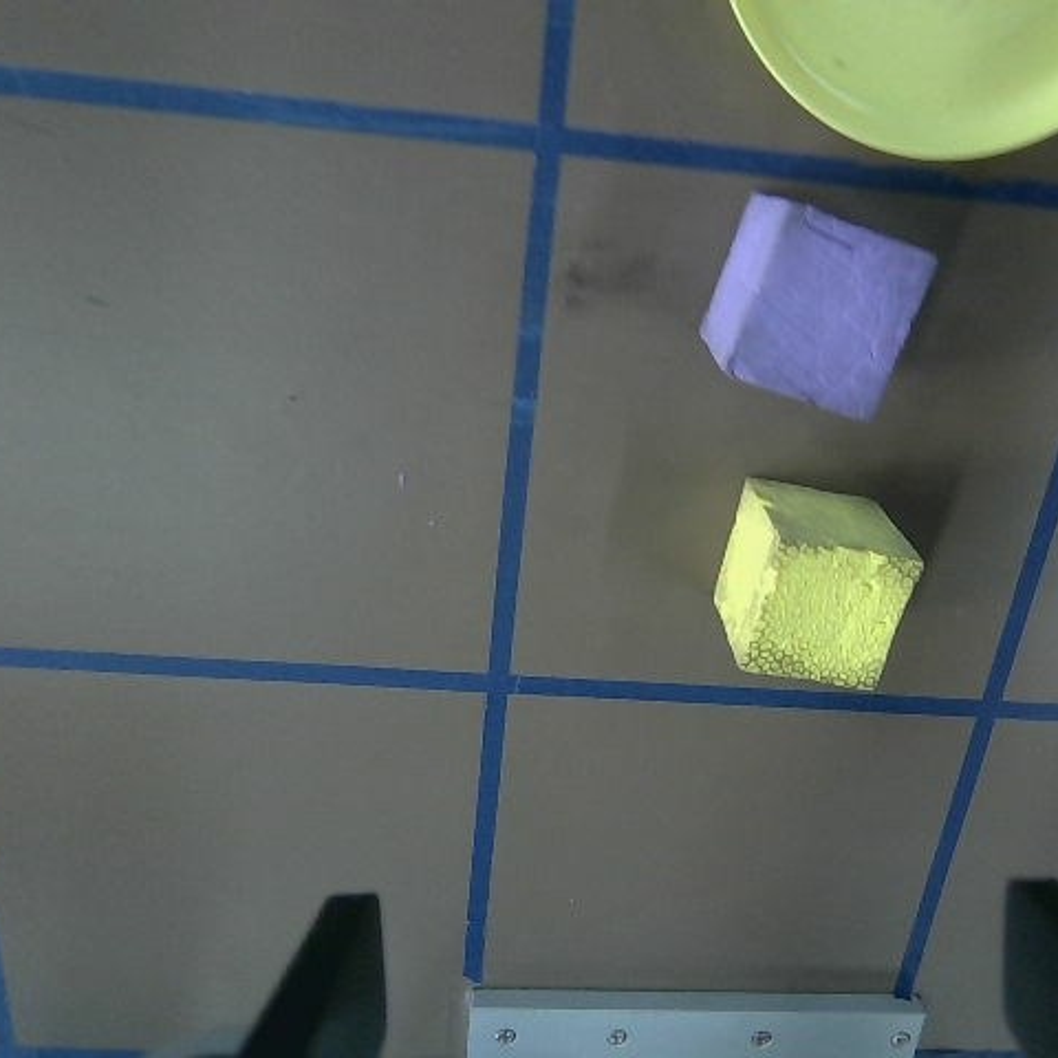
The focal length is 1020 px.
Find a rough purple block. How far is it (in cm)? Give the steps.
Position in the image: (816, 298)
Edge pixels: (781, 393), (846, 222)
Size in pixels = sqrt((846 - 781)^2 + (393 - 222)^2) = 183 px
True size: about 6.2 cm
Depth = focal length * true size / size in pixels = 1020 * 6.2 / 183 = 34.6 cm
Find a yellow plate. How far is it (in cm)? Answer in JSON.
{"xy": [920, 78], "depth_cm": 37.6}
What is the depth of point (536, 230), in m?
0.395
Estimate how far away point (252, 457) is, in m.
0.423
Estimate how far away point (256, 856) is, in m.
0.506
